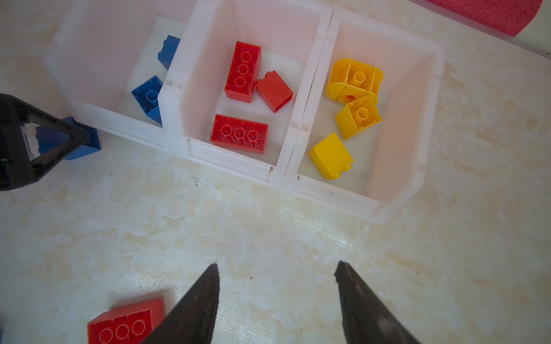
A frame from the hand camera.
Looking at this image, is the yellow lego @ 330,155 placed to the right or the left of the glossy red square plastic brick @ 240,134? Right
Would the gripper, opening to 0.8 inches, be too small for the yellow lego @ 330,155? True or false? True
